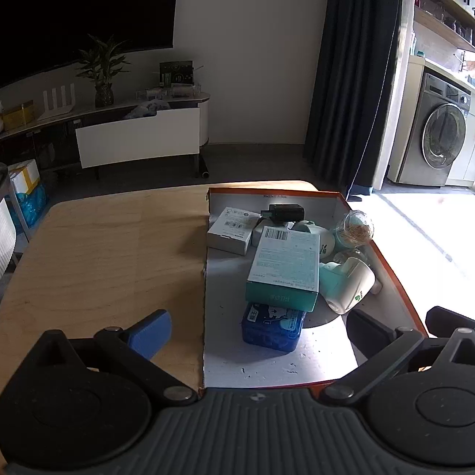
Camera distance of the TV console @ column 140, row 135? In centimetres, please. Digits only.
105.7
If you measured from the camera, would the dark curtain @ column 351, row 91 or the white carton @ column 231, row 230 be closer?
white carton
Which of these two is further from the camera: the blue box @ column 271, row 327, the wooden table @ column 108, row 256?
wooden table
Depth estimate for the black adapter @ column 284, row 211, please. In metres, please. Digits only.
0.388
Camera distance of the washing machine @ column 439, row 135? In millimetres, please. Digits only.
1466
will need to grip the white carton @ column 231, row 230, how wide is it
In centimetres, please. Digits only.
5.7
